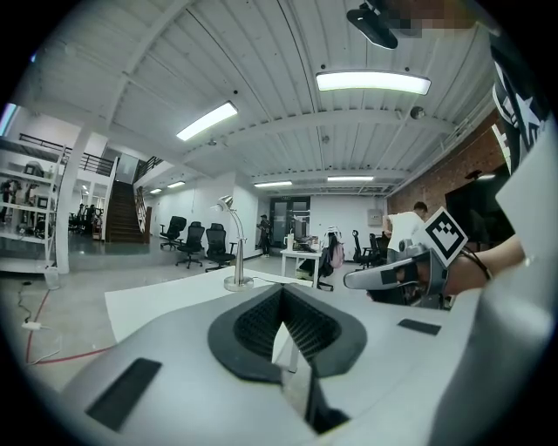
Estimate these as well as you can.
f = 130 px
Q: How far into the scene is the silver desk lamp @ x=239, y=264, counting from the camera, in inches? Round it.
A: 24 in
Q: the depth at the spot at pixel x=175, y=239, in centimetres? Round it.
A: 362 cm
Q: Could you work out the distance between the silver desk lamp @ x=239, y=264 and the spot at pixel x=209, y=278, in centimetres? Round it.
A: 24 cm
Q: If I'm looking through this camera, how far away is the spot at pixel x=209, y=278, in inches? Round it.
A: 26 in
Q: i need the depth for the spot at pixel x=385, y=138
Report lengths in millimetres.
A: 1888 mm
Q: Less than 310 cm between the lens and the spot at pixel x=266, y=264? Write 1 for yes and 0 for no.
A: 0
